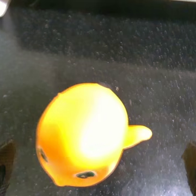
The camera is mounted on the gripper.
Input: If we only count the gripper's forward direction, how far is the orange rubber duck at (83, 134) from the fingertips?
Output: approx. 0.3 in
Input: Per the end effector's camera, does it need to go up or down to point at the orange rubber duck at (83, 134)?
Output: up
